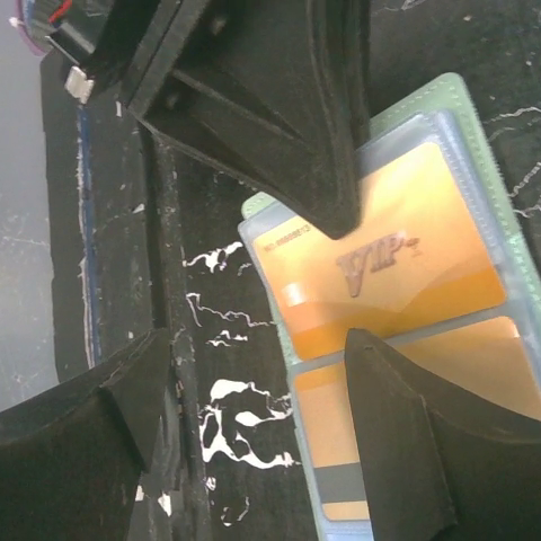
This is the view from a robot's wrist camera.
[request] State the lateral offset of the tan-golden credit card seen at 402,276 with respect to the gripper tips. A rough figure will do. Reply in plain English.
[reply] The TCP must translate sideways to align with the tan-golden credit card seen at 402,276, by 5 cm right.
[request] What is the projected distance from the fingertips to the tan-golden credit card seen at 402,276 along the approach direction? A rough figure will do. Reply in plain English.
[reply] The approach depth from the fingertips to the tan-golden credit card seen at 402,276 is about 2 cm.
